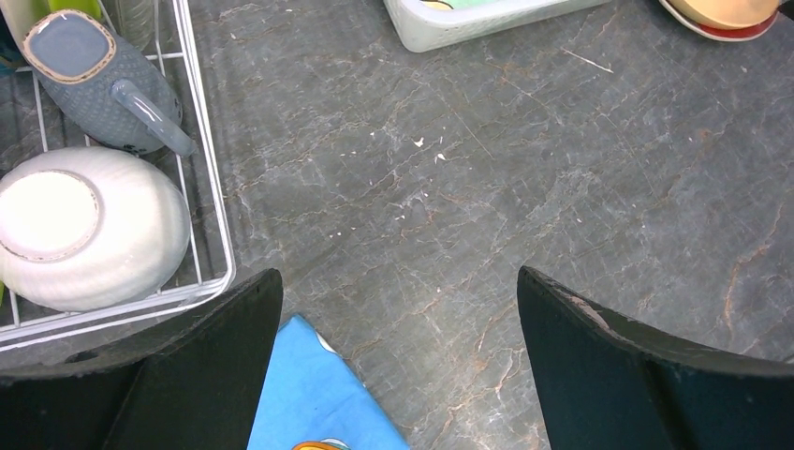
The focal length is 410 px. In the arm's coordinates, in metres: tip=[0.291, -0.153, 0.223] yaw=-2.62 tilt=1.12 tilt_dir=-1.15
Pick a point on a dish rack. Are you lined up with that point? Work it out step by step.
Dish rack: pixel (51, 325)
Where the gripper would land if lowered straight down: (350, 301)
Gap right in the picture ≈ -0.213 m
Gap up in the picture ≈ -0.019 m
Picture right, in the arm's axes = (cos(yaw), sin(yaw)) = (cos(-2.62), sin(-2.62)) = (-0.867, -0.498)
Picture up, in the arm's axes = (-sin(yaw), cos(yaw)) = (0.498, -0.867)
Move = gap right × picture right + gap up × picture up = -0.213 × (-0.867, -0.498) + (-0.019) × (0.498, -0.867) = (0.175, 0.123) m
New position = tip + move = (0.291, -0.153) + (0.175, 0.123) = (0.466, -0.030) m
Length of the move = √(0.175² + 0.123²) = 0.214 m
Lined up (within 0.02 m)? 0.214 ≥ 0.02, so no
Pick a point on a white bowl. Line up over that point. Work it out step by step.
White bowl: pixel (95, 217)
Where the gripper would land if lowered straight down: (350, 301)
Gap right in the picture ≈ -0.161 m
Gap up in the picture ≈ 0.044 m
Picture right, in the arm's axes = (cos(yaw), sin(yaw)) = (cos(-2.62), sin(-2.62)) = (-0.867, -0.498)
Picture up, in the arm's axes = (-sin(yaw), cos(yaw)) = (0.498, -0.867)
Move = gap right × picture right + gap up × picture up = -0.161 × (-0.867, -0.498) + 0.044 × (0.498, -0.867) = (0.161, 0.042) m
New position = tip + move = (0.291, -0.153) + (0.161, 0.042) = (0.452, -0.111) m
Length of the move = √(0.161² + 0.042²) = 0.166 m
Lined up before moving (within 0.02 m)? 0.166 ≥ 0.02, so no
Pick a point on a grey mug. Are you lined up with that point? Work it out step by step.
Grey mug: pixel (103, 83)
Where the gripper would land if lowered straight down: (350, 301)
Gap right in the picture ≈ -0.158 m
Gap up in the picture ≈ 0.121 m
Picture right, in the arm's axes = (cos(yaw), sin(yaw)) = (cos(-2.62), sin(-2.62)) = (-0.867, -0.498)
Picture up, in the arm's axes = (-sin(yaw), cos(yaw)) = (0.498, -0.867)
Move = gap right × picture right + gap up × picture up = -0.158 × (-0.867, -0.498) + 0.121 × (0.498, -0.867) = (0.197, -0.026) m
New position = tip + move = (0.291, -0.153) + (0.197, -0.026) = (0.488, -0.179) m
Length of the move = √(0.197² + (-0.026)²) = 0.199 m
Lined up (within 0.02 m)? 0.199 ≥ 0.02, so no
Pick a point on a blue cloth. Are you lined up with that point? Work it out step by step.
Blue cloth: pixel (318, 407)
Where the gripper would land if lowered straight down: (350, 301)
Gap right in the picture ≈ -0.025 m
Gap up in the picture ≈ -0.083 m
Picture right, in the arm's axes = (cos(yaw), sin(yaw)) = (cos(-2.62), sin(-2.62)) = (-0.867, -0.498)
Picture up, in the arm's axes = (-sin(yaw), cos(yaw)) = (0.498, -0.867)
Move = gap right × picture right + gap up × picture up = -0.025 × (-0.867, -0.498) + (-0.083) × (0.498, -0.867) = (-0.020, 0.084) m
New position = tip + move = (0.291, -0.153) + (-0.020, 0.084) = (0.271, -0.069) m
Length of the move = √((-0.020)² + 0.084²) = 0.086 m
Lined up (within 0.02 m)? 0.086 ≥ 0.02, so no
